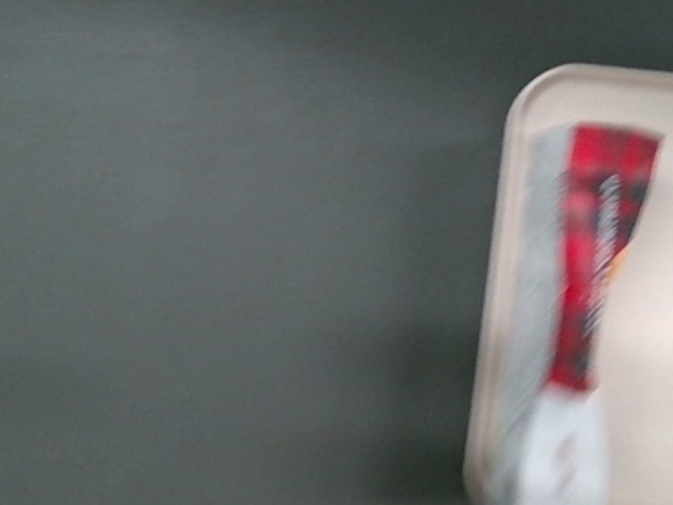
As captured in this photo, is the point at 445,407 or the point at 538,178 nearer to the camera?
the point at 538,178

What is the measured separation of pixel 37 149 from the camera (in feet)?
1.374

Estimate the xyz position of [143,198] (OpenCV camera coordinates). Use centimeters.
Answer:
(-11.2, -3.1, 41.9)

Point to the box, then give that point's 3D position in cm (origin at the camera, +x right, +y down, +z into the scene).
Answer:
[589, 348], at (11.8, 4.5, 32.5)

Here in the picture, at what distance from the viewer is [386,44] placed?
413 mm

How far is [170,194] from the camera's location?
16.50 inches

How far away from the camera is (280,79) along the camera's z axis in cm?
41.5

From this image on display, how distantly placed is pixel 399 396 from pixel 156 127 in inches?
8.38

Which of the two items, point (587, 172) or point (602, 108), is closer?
point (587, 172)

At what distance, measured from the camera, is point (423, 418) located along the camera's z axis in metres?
0.424

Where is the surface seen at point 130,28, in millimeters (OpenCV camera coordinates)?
(-117, -127, 414)

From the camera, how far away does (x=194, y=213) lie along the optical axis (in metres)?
0.419

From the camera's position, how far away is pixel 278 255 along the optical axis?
1.377 feet

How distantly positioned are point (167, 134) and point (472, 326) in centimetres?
21.1

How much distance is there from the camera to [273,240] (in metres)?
0.419

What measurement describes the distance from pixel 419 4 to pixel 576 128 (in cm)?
13.0

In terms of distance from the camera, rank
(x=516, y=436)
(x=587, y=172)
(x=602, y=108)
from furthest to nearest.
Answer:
1. (x=602, y=108)
2. (x=516, y=436)
3. (x=587, y=172)

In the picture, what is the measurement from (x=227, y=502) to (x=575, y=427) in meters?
0.219
